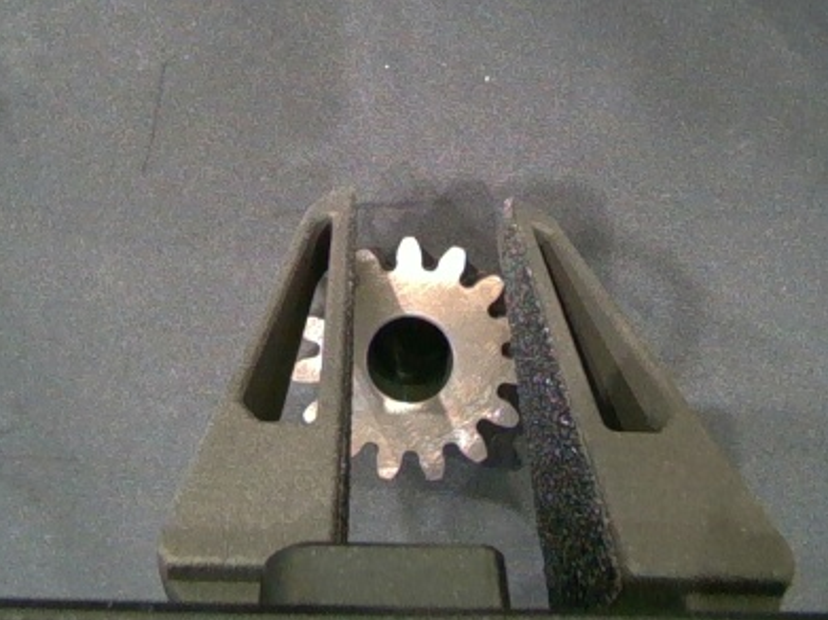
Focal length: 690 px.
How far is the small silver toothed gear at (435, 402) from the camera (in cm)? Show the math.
Physical size ~ 3.6 cm
Endpoints: (435, 265), (435, 479)
Size in pixels = 479 - 265 = 214 px
Depth = focal length * physical size / size in pixels = 690 * 3.6 / 214 = 11.6 cm
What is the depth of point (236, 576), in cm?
6.4
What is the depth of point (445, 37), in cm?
14.0
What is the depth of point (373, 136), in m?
0.141
